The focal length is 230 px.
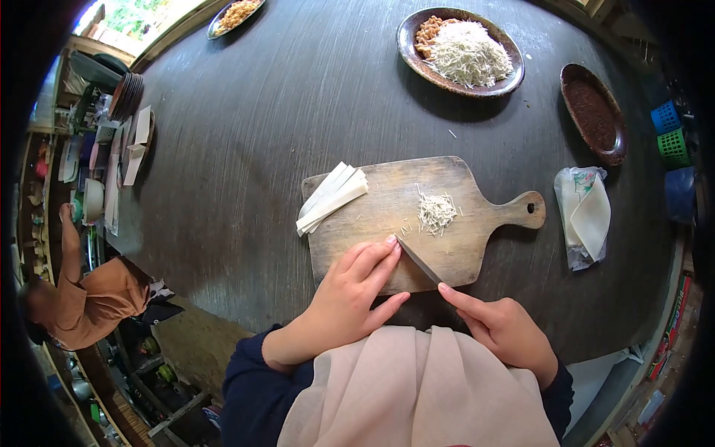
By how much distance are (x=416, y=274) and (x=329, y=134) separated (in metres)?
0.217

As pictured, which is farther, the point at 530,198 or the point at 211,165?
the point at 211,165

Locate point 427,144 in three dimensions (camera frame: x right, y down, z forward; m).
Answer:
(0.086, -0.112, 0.269)

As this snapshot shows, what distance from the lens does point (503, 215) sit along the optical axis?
0.243 meters

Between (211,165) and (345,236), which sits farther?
(211,165)

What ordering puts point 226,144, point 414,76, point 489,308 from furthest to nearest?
1. point 226,144
2. point 414,76
3. point 489,308

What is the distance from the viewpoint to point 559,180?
0.740ft

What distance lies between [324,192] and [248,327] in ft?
0.873

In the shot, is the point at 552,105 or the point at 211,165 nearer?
the point at 552,105

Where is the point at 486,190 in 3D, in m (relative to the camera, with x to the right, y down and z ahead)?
(0.162, -0.053, 0.259)

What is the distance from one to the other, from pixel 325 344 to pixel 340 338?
1.9 centimetres

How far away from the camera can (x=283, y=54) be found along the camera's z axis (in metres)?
0.295

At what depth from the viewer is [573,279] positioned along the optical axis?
0.779 feet

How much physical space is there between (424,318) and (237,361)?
11.41 inches

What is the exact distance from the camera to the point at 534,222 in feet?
0.771

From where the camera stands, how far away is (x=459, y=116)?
10.05 inches

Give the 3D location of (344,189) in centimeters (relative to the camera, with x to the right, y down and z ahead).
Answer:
(-2.0, -5.2, 27.1)

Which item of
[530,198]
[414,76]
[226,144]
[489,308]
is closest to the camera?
[489,308]

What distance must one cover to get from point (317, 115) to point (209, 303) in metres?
0.383

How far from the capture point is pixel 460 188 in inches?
9.89

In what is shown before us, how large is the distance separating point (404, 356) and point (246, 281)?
270 millimetres

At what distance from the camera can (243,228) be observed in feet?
1.063

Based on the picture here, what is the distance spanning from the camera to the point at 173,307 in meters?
0.718
